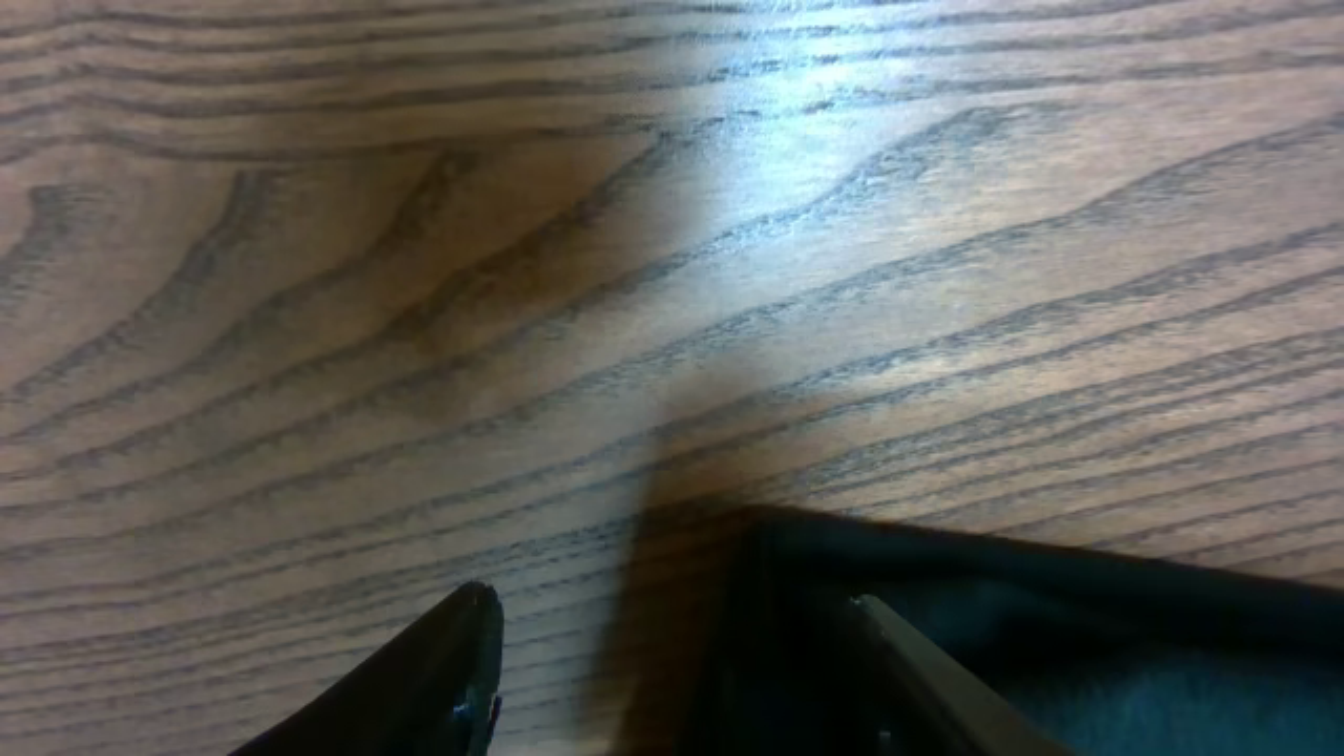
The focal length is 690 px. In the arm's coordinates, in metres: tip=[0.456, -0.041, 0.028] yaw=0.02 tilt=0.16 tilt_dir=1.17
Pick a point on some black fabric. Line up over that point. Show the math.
Black fabric: at (1156, 658)
Spot straight below the gripper: (657, 504)
Offset right in the image ≈ 0.098 m
Offset up in the image ≈ -0.032 m
Image right, in the arm's axes = (cos(yaw), sin(yaw)) = (cos(0.02), sin(0.02)) = (1.000, 0.020)
Image up, in the arm's axes = (-sin(yaw), cos(yaw)) = (-0.020, 1.000)
Move = offset right · image right + offset up · image up = 0.098 · (1.000, 0.020) + (-0.032) · (-0.020, 1.000) = (0.099, -0.030) m
Goal = tip + move = (0.456, -0.041) + (0.099, -0.030) = (0.555, -0.071) m
Length of the move = √(0.099² + (-0.030)²) = 0.103 m
Lined up to begin with (within 0.02 m)? 0.103 ≥ 0.02, so no
